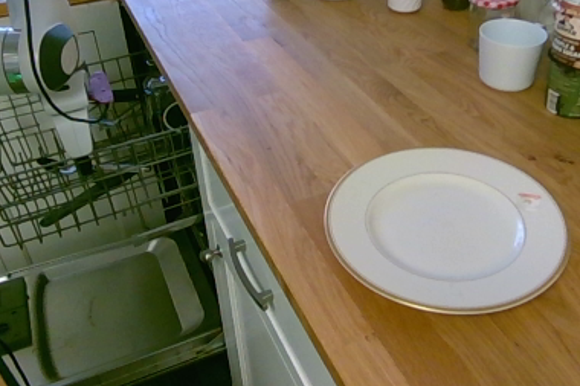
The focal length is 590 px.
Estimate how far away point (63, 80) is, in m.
0.83
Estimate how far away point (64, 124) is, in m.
0.90
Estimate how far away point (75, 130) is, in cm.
90.3
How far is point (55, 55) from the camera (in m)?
0.80
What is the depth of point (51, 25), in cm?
83.0
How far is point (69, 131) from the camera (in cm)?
90.0
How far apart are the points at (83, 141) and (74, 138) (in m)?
0.01
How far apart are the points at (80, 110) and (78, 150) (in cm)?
6.3
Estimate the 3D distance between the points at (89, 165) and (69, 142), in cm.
14.5
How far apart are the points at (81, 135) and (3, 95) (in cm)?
12.9
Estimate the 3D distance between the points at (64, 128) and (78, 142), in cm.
3.1
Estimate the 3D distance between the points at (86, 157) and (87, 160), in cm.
0.8
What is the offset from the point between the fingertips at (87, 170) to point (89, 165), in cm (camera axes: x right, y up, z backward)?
0.9, 0.9, 1.5
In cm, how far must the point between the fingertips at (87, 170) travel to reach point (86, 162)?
2.8
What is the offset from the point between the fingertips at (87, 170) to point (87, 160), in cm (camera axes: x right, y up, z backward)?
1.1, 1.8, 2.3
